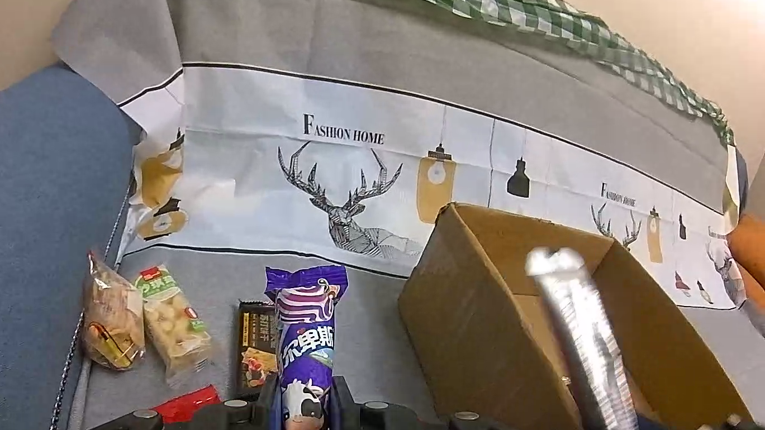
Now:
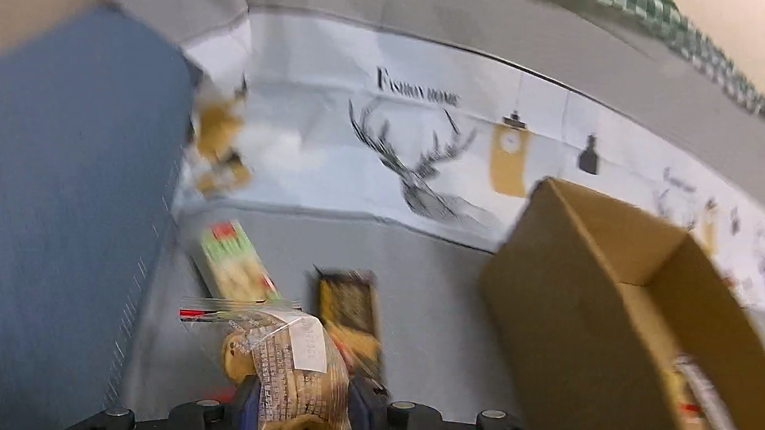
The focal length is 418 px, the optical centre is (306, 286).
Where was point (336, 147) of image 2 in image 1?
[267, 191]
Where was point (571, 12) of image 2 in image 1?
[494, 42]
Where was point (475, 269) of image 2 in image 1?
[393, 294]
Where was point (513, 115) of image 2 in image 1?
[439, 148]
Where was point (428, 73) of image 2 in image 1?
[354, 115]
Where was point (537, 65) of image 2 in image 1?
[461, 98]
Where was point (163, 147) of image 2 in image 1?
[104, 198]
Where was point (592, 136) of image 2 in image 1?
[520, 160]
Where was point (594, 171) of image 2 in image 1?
[526, 193]
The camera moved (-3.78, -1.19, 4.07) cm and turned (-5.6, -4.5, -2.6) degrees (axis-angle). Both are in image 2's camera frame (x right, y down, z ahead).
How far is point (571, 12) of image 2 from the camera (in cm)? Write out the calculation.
In image 1: (494, 42)
Lens distortion: too large to triangulate
Depth ≈ 41.2 cm
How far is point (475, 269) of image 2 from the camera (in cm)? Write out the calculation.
In image 1: (393, 294)
Lens distortion: too large to triangulate
Depth ≈ 39.2 cm
